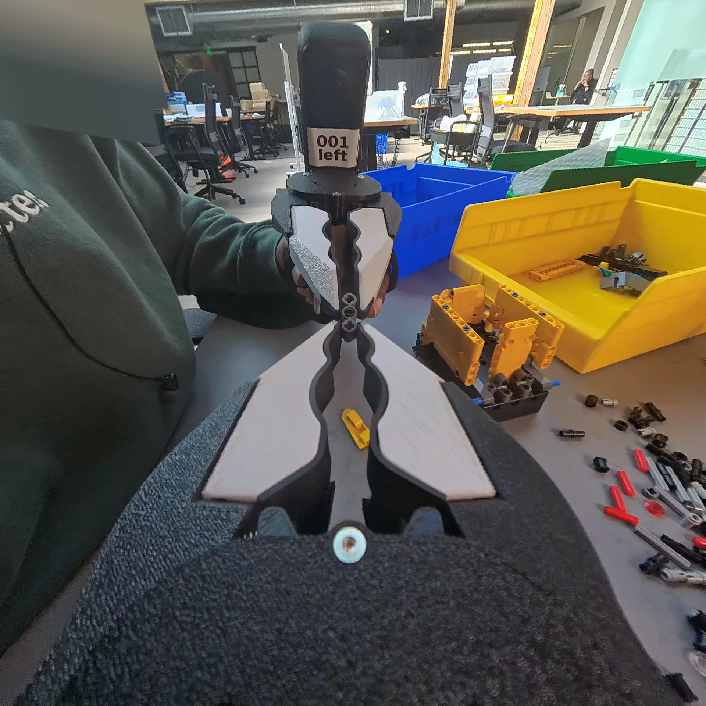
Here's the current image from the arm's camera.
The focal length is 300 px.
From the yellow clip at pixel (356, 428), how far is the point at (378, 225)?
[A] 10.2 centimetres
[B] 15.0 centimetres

B

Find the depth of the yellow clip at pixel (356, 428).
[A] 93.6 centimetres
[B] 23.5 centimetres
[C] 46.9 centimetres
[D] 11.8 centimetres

B

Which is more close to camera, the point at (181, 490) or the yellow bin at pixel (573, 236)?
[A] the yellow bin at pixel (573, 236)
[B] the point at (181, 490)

B

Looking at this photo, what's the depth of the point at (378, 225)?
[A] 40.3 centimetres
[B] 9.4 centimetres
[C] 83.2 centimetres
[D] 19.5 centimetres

D

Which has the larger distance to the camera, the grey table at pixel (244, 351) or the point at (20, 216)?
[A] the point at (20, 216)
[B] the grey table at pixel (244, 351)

B

